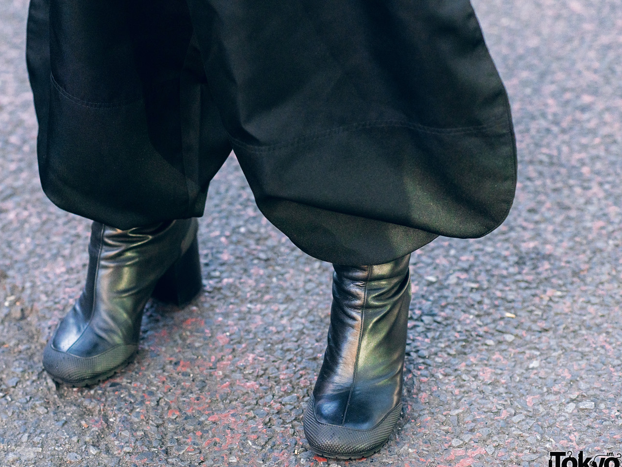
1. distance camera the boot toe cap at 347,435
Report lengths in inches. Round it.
43 in.
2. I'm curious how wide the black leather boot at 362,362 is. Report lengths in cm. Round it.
8 cm.
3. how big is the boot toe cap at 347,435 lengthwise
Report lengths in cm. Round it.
9 cm.
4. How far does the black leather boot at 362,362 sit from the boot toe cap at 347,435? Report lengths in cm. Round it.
8 cm.
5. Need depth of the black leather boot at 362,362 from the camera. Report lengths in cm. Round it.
112 cm.
